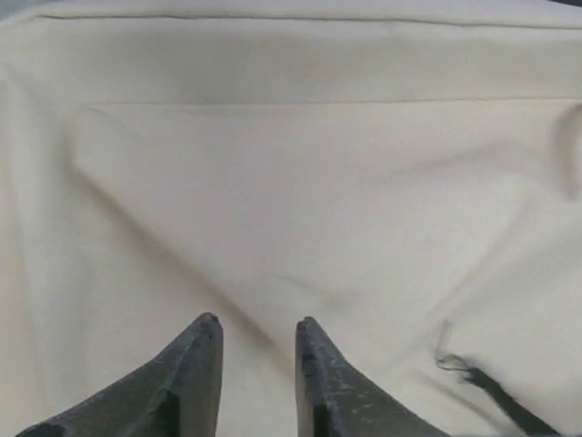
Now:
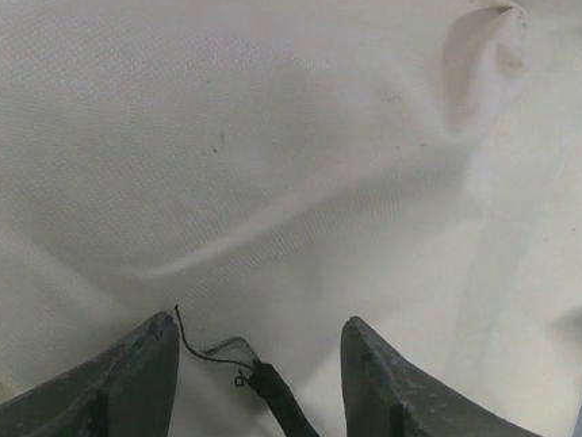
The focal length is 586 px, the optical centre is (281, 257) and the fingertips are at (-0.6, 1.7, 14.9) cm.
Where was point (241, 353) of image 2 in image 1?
[457, 363]
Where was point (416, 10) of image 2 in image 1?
[520, 125]
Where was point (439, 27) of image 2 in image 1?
[541, 131]
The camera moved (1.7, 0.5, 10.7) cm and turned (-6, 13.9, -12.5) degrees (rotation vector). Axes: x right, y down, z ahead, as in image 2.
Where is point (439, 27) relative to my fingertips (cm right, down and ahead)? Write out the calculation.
In image 1: (541, 131)
Lens distortion: small
Without the rotation = (541, 131) rotated by (6, -13.9, 12.5) degrees = (415, 120)
Shift in y = 120 - 27 = 93 px
Pixels from centre = 120 - 257 = -137 px
Depth = (focal length × move down - pixels from centre × move ahead) / shift = (586 × 0.5 - (-137) × 10.7) / 93 = (293 - (-1465.9)) / 93 = 1758.9 / 93 = 18.9 cm
Right of the camera = (x - centre x) × depth / focal length = (439 - 281) × 18.9 / 586 = 5.1 cm
Down from the camera = (y - centre y) × depth / focal length = (27 - 257) × 18.9 / 586 = -7.4 cm
From the fingertips = (right, down, depth) - fingertips = (5.1, -7.4, 18.9) - (-0.6, 1.7, 14.9) = (5.7, -9.1, 4.0) cm
Would closing now pinch that exact spot? no
